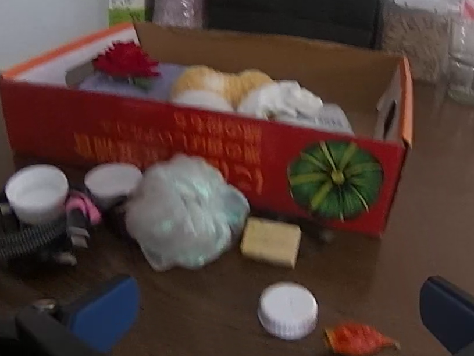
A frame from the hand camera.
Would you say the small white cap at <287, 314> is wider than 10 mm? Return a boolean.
true

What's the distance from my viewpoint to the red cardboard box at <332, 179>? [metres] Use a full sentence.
Measured from the camera, the red cardboard box at <332, 179> is 0.270 m away.

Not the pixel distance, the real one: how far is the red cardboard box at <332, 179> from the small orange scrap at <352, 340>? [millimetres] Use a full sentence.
In the real scene, the red cardboard box at <332, 179> and the small orange scrap at <352, 340> are separated by 107 mm, point to point.

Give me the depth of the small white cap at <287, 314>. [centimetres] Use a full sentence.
The small white cap at <287, 314> has a depth from the camera of 21.2 cm.

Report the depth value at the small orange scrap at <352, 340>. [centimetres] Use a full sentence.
The small orange scrap at <352, 340> has a depth from the camera of 19.6 cm.

